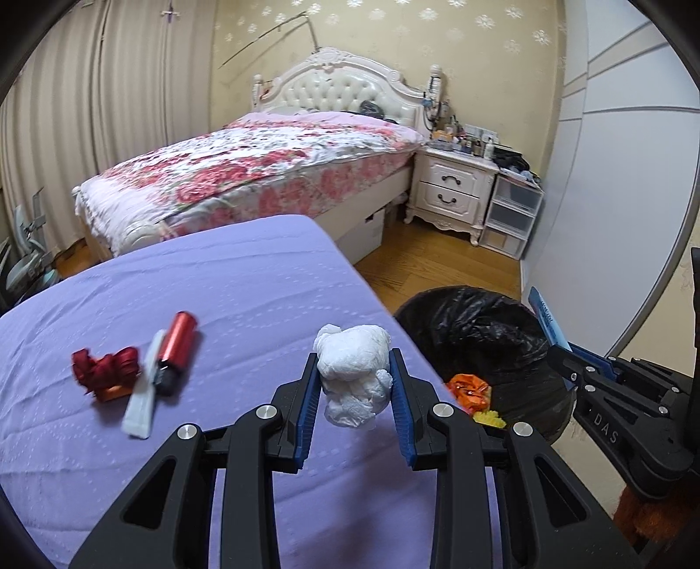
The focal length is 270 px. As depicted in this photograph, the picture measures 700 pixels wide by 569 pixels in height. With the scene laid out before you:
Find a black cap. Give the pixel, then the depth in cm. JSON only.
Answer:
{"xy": [167, 381], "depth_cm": 15.3}

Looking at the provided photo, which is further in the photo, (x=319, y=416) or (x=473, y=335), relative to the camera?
(x=473, y=335)

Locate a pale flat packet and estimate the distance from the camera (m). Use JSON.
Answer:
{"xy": [141, 405], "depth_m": 0.138}

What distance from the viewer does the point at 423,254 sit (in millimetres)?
1536

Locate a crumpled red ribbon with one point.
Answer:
[105, 370]

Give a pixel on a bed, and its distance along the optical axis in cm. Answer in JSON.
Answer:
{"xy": [262, 171], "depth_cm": 65.7}

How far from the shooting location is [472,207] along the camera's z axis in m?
1.532

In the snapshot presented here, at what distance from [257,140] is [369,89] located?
3.901ft

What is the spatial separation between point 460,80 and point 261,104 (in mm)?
1948

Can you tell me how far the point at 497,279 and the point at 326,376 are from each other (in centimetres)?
155.7

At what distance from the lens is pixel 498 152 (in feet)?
4.653

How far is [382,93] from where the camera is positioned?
1661 millimetres

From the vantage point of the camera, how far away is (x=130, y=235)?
1.117ft

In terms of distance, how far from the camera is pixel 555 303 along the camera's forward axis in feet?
2.474

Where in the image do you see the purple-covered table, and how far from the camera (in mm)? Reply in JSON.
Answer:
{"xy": [210, 280], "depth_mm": 263}

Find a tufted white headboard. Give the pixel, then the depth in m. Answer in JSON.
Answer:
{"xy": [337, 87], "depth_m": 1.751}

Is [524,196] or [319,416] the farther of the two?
[524,196]

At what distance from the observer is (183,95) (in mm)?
1806

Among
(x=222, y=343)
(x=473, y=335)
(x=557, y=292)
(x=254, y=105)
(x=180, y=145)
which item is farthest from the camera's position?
(x=254, y=105)

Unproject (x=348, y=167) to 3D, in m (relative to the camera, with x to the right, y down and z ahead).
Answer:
(-0.020, -0.492, 0.962)

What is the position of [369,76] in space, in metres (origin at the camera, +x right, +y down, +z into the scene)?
(0.122, -1.730, 1.618)

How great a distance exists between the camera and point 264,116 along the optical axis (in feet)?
6.032

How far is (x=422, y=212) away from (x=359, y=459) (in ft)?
5.863
